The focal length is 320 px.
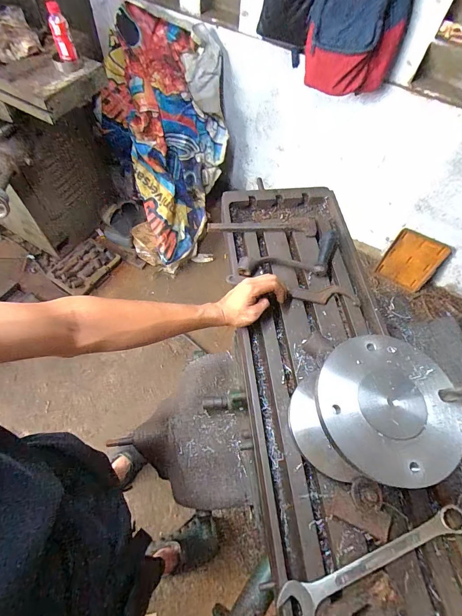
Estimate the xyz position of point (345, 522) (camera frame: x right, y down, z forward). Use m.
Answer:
(0.155, 0.292, 0.453)

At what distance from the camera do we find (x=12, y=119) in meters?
1.03

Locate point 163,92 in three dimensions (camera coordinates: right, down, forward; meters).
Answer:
(-0.295, -0.947, 1.331)

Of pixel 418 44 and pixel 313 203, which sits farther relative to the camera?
pixel 418 44

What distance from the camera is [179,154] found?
149.6cm

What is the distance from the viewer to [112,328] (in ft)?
1.40

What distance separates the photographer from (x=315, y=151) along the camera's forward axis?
1495 millimetres

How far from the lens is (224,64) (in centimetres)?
131.2

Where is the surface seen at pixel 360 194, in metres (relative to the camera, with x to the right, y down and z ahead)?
(0.641, -0.568, 1.555)

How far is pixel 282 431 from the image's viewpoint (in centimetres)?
51.2

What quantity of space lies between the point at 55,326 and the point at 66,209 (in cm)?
136.2

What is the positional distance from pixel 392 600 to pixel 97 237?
5.787 feet

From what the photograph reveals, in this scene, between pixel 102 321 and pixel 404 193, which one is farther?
pixel 404 193

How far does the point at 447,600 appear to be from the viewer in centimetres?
43.4

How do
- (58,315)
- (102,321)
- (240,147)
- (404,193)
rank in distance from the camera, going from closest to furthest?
(58,315)
(102,321)
(404,193)
(240,147)

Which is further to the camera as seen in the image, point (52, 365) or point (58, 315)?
point (52, 365)

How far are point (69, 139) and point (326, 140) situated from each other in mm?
1120

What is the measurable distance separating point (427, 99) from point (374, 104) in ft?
0.59

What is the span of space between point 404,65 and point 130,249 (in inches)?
56.19

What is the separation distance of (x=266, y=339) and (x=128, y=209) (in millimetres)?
1503

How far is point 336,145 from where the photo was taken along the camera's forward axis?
143.3 centimetres

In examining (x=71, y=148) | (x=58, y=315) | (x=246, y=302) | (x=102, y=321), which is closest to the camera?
(x=58, y=315)

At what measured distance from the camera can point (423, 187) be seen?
1366 millimetres
